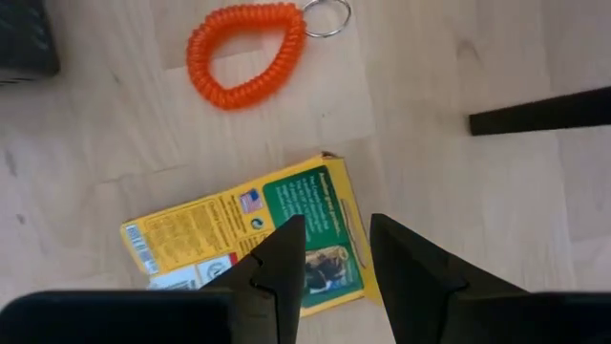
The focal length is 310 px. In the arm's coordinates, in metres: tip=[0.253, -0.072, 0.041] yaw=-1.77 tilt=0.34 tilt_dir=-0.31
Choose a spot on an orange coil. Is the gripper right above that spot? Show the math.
Orange coil: pixel (234, 19)
Going straight down, the gripper lands at: (325, 209)
Gap right in the image ≈ -0.044 m
Gap up in the image ≈ 0.089 m
Image right, in the arm's axes = (cos(yaw), sin(yaw)) = (cos(-1.77), sin(-1.77)) = (-0.198, -0.980)
Image up, in the arm's axes = (-sin(yaw), cos(yaw)) = (0.980, -0.198)
Move = gap right × image right + gap up × image up = -0.044 × (-0.198, -0.980) + 0.089 × (0.980, -0.198) = (0.096, 0.025) m
Goal = tip + move = (0.253, -0.072) + (0.096, 0.025) = (0.349, -0.047) m
Distance to move = √(0.096² + 0.025²) = 0.099 m
Lined up (within 0.02 m)? 0.099 ≥ 0.02, so no
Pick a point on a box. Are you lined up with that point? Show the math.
Box: pixel (192, 239)
Going straight down, the gripper lands at: (325, 209)
Gap right in the image ≈ -0.064 m
Gap up in the image ≈ -0.015 m
Image right, in the arm's axes = (cos(yaw), sin(yaw)) = (cos(-1.77), sin(-1.77)) = (-0.198, -0.980)
Image up, in the arm's axes = (-sin(yaw), cos(yaw)) = (0.980, -0.198)
Move = gap right × image right + gap up × image up = -0.064 × (-0.198, -0.980) + (-0.015) × (0.980, -0.198) = (-0.002, 0.066) m
Goal = tip + move = (0.253, -0.072) + (-0.002, 0.066) = (0.251, -0.006) m
Distance to move = √((-0.002)² + 0.066²) = 0.066 m
Lined up (within 0.02 m)? 0.066 ≥ 0.02, so no
